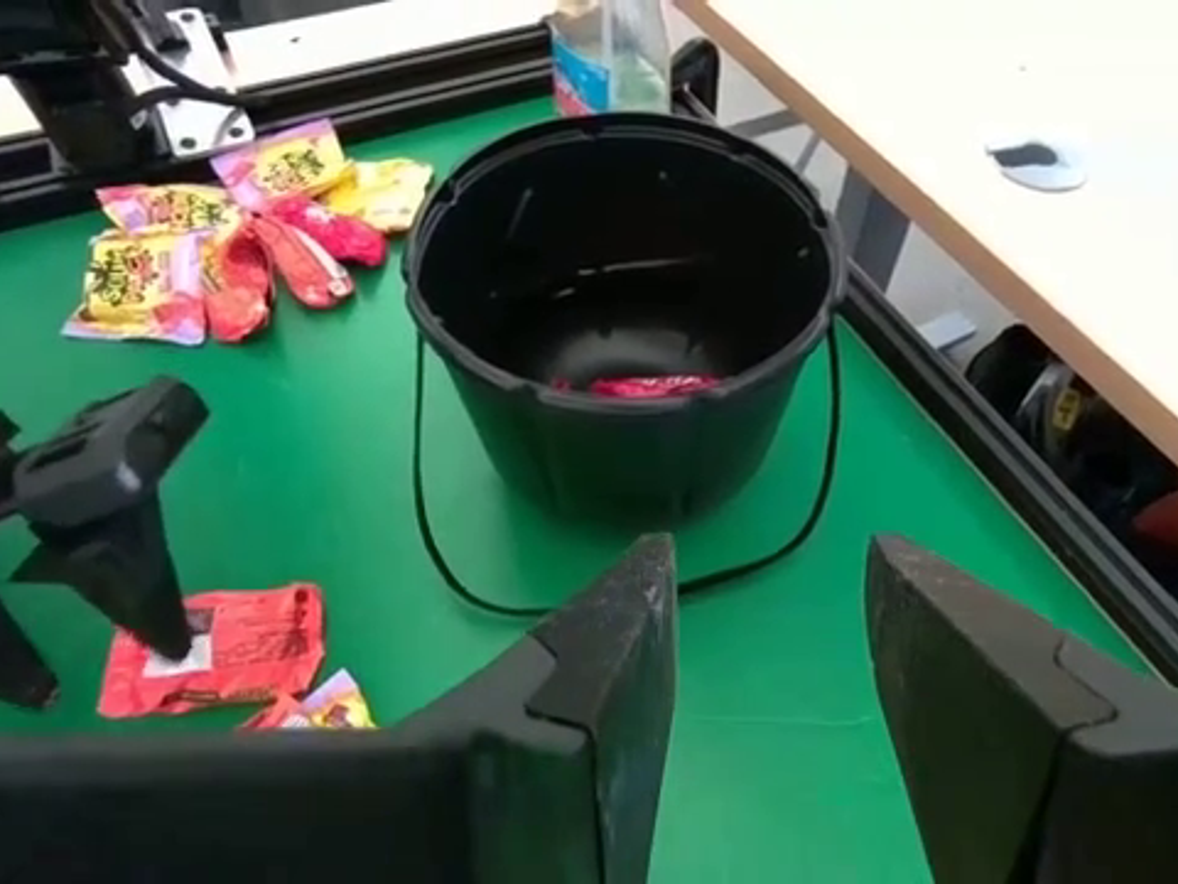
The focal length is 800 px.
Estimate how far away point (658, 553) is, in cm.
9.7
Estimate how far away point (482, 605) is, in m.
0.367
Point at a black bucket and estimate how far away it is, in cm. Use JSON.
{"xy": [627, 254], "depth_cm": 42.8}
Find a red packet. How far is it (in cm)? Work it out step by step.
Position in the image: (254, 659)
Edge pixels: (202, 596), (216, 703)
Apparent size = √((216 - 202)² + (703 - 596)²) = 108 px
True size ≈ 4.5 cm
Depth = focal length × true size / apparent size = 800 × 4.5 / 108 = 33.3 cm
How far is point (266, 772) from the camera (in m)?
0.035
